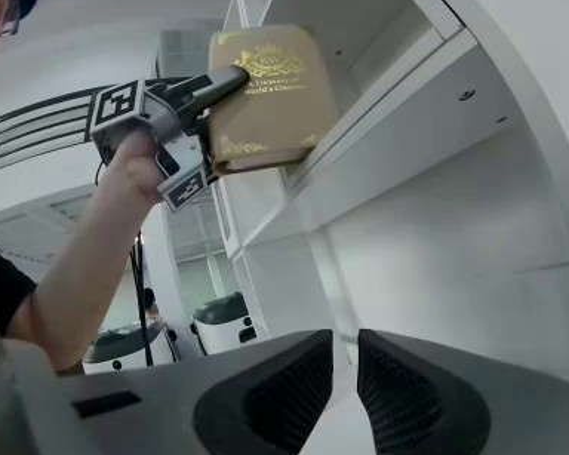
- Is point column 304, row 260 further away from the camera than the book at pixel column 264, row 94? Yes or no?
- Yes
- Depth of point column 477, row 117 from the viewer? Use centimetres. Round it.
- 17 cm
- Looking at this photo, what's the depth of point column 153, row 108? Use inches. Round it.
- 8 in
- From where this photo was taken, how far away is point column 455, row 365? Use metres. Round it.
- 0.06 m
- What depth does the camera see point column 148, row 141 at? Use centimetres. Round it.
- 23 cm
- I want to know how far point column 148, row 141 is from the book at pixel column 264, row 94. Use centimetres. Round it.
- 14 cm
